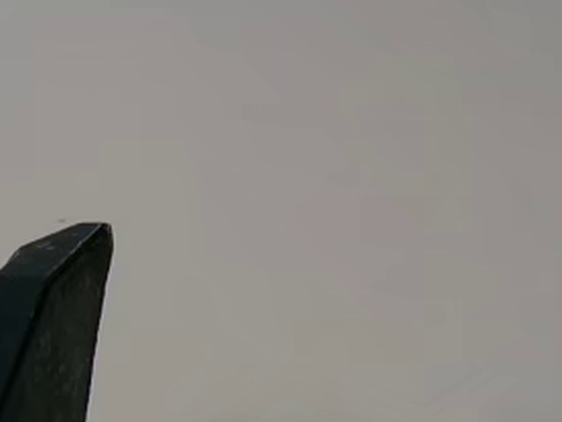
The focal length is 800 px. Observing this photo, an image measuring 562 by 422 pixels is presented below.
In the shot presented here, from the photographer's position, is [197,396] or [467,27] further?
[467,27]

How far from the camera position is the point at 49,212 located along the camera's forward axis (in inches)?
10.24

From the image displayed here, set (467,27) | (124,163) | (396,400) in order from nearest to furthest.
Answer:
1. (396,400)
2. (124,163)
3. (467,27)

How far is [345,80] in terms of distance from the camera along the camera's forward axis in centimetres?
32.8

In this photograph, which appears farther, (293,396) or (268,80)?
(268,80)

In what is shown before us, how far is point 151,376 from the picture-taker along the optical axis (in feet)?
0.69

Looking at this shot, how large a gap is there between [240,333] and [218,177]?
0.07 metres

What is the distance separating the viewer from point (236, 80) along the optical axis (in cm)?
32.7

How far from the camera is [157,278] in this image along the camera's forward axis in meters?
0.24

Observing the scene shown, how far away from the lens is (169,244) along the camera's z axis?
24.9 centimetres

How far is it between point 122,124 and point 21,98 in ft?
0.15

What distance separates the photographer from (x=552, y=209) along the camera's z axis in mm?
264

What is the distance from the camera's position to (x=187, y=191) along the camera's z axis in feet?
0.88

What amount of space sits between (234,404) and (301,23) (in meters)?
0.21

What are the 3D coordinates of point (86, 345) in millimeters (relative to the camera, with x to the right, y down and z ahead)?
(-26, 18, 108)

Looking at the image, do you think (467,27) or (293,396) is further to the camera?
(467,27)

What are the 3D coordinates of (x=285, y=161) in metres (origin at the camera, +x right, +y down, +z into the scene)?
(0.001, -0.018, 0.284)

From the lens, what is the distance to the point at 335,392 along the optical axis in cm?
20.5

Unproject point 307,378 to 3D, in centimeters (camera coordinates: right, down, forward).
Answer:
(0.7, 4.4, 20.9)

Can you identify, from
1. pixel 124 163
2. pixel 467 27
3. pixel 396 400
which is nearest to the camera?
pixel 396 400

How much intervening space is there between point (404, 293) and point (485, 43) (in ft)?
0.54

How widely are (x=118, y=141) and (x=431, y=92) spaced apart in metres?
0.13

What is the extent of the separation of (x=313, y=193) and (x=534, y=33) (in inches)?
6.31
